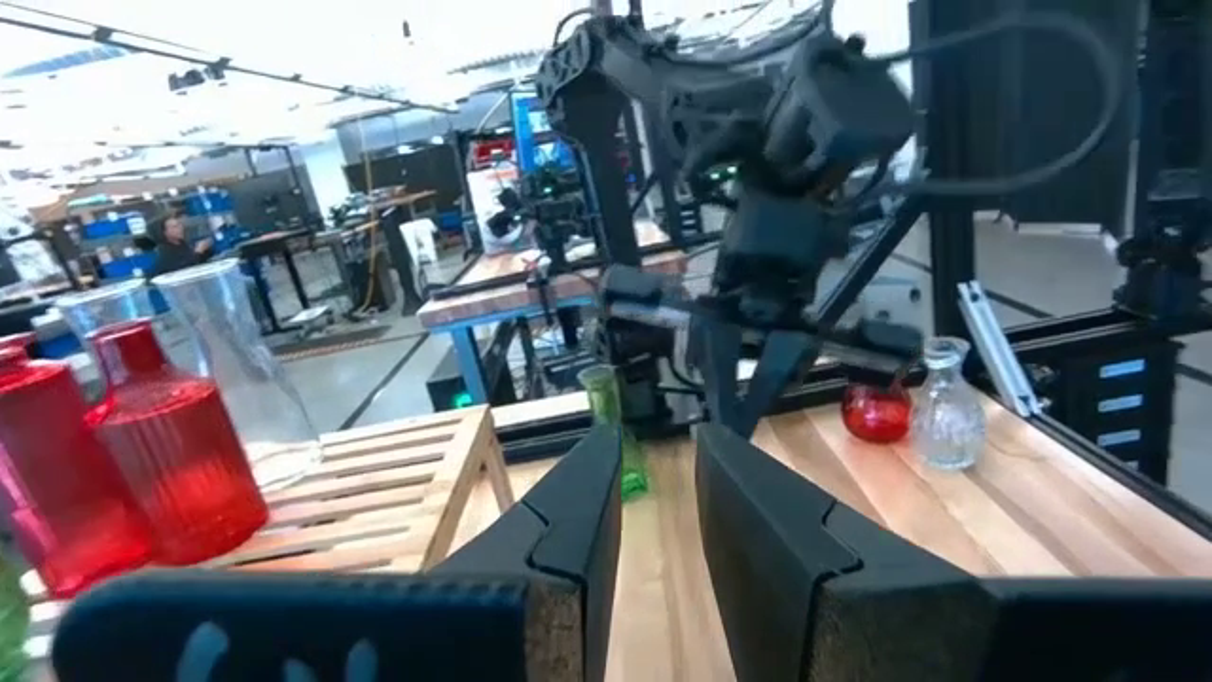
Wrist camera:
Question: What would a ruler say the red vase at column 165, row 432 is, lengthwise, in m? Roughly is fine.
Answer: approximately 0.13m

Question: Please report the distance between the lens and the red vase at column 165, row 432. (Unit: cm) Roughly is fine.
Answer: approximately 31cm

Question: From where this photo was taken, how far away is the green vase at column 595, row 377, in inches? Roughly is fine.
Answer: approximately 25in

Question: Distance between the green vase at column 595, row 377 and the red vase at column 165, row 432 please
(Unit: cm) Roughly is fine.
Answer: approximately 39cm

